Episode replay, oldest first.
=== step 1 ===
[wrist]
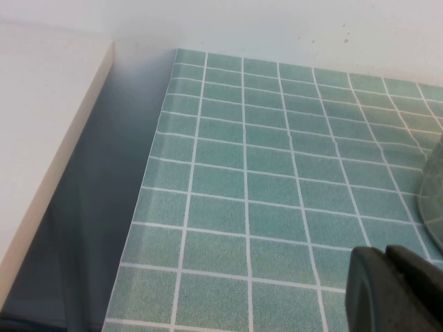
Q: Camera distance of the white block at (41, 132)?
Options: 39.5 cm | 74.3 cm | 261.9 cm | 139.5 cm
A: 39.5 cm
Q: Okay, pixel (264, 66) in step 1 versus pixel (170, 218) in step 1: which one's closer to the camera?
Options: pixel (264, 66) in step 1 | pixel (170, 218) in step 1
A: pixel (170, 218) in step 1
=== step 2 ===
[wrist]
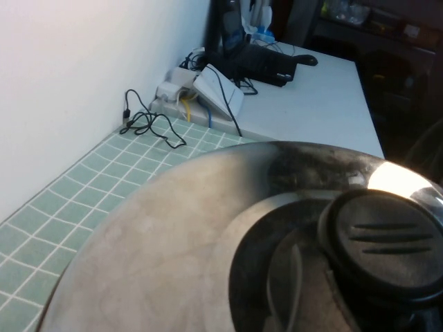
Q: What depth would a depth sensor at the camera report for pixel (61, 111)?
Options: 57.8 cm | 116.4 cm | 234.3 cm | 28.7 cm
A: 57.8 cm
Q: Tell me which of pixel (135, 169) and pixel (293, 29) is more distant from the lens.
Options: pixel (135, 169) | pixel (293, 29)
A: pixel (293, 29)
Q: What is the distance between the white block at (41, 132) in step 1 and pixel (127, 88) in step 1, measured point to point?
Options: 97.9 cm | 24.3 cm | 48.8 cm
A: 24.3 cm
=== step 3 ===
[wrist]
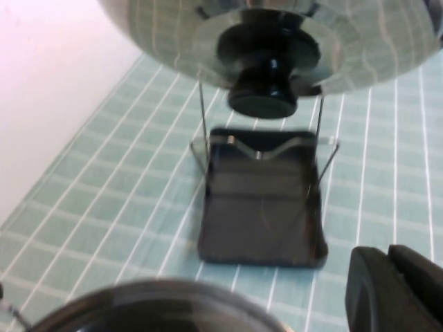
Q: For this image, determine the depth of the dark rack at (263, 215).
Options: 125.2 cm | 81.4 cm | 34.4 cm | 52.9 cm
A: 52.9 cm
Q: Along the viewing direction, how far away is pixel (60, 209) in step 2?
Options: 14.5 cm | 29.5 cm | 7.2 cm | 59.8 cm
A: 59.8 cm
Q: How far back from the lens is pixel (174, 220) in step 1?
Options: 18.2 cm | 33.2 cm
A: 33.2 cm
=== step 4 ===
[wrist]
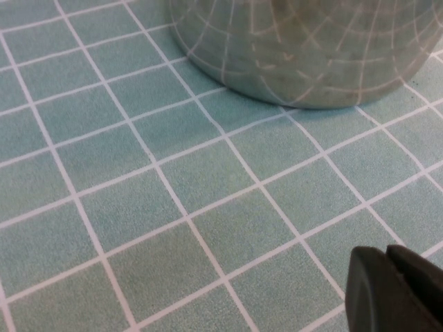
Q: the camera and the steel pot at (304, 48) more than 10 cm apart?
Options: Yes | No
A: Yes
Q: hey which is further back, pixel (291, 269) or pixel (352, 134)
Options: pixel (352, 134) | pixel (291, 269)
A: pixel (352, 134)
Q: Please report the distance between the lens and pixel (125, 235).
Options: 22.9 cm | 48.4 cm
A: 22.9 cm
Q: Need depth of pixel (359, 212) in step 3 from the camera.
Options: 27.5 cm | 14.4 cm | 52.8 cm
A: 52.8 cm
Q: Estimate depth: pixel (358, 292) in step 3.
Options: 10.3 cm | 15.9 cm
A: 10.3 cm
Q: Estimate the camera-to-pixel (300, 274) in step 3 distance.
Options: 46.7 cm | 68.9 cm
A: 46.7 cm
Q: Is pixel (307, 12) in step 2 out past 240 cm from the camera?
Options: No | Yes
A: No
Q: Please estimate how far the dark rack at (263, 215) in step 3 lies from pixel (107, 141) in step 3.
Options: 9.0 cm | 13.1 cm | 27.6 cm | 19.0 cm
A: 27.6 cm
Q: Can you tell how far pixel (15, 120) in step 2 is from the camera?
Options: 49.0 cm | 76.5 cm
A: 49.0 cm
